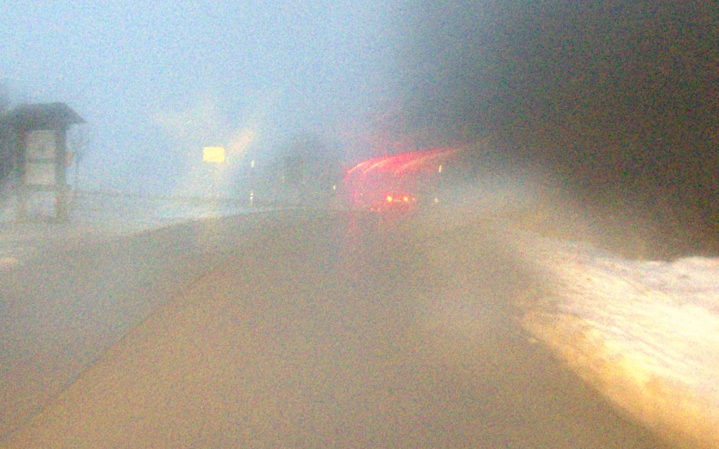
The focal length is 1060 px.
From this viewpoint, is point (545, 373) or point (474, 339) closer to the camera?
point (545, 373)

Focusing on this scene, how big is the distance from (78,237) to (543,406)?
56.4ft

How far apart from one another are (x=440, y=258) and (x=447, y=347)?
8963mm

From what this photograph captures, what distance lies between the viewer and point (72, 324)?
394 inches

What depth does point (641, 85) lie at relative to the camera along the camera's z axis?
19.3 meters

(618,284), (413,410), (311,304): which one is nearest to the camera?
(413,410)

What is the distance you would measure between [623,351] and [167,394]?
10.9ft

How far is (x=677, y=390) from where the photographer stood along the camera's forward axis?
6522mm

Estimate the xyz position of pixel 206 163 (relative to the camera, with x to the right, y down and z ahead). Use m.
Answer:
(-6.49, -2.44, 44.59)

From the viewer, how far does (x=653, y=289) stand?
11.7 m

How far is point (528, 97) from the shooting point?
64.9ft

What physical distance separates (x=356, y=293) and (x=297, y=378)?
5.25 metres

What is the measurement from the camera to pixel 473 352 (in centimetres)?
880

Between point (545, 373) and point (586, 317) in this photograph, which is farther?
point (586, 317)

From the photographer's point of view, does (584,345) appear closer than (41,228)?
Yes

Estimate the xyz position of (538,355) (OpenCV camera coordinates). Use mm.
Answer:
(1491, 1043, 9031)

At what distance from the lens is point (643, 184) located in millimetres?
18897

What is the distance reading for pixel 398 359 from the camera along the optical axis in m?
8.44

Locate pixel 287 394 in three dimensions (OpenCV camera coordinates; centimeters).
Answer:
(-49, 109, 722)

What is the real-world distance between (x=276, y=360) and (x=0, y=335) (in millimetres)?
2588

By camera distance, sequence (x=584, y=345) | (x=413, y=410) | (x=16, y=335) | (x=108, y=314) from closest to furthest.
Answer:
(x=413, y=410) < (x=584, y=345) < (x=16, y=335) < (x=108, y=314)

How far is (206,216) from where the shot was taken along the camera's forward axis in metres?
44.5

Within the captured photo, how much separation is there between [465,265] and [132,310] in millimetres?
6418
